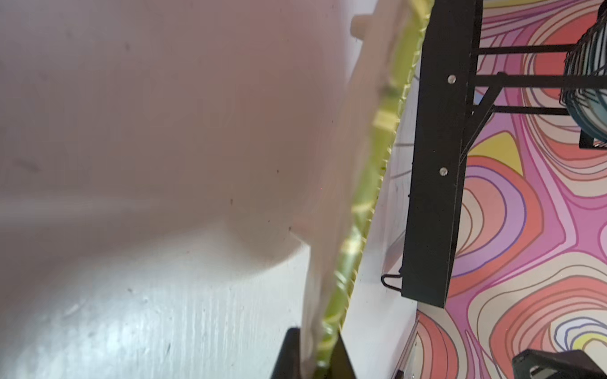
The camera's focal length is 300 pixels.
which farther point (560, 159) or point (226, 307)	point (560, 159)
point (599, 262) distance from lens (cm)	57.9
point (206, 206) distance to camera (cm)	12.3
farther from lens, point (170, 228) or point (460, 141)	point (460, 141)
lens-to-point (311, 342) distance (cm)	7.6
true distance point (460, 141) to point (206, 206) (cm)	29.2
